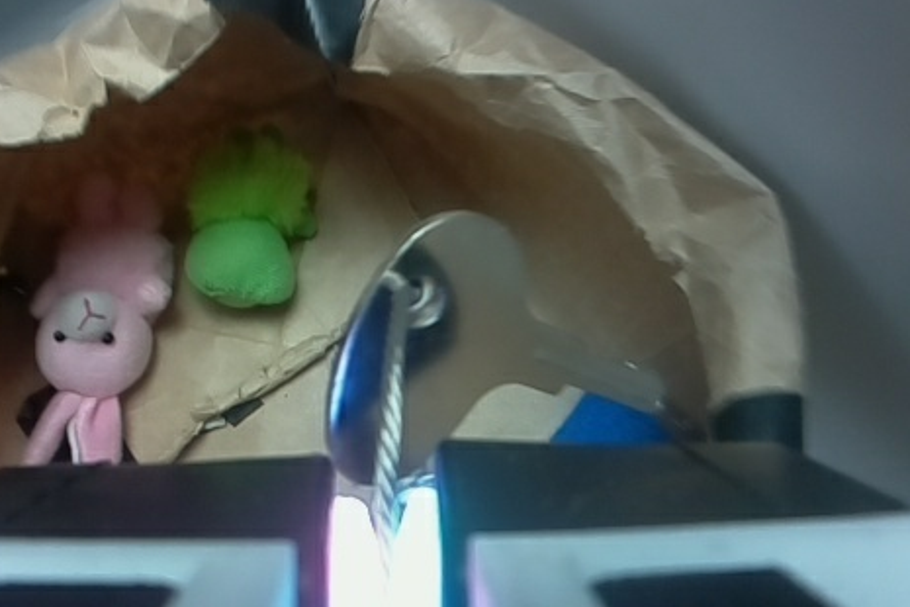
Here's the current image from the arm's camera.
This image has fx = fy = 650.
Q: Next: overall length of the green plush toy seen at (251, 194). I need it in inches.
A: About 2.4 in
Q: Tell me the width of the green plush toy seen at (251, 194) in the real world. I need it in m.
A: About 0.043 m
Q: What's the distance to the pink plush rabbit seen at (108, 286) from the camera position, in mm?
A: About 218 mm
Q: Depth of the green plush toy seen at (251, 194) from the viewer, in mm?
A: About 222 mm
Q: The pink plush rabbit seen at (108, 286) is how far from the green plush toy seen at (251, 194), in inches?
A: About 2.3 in
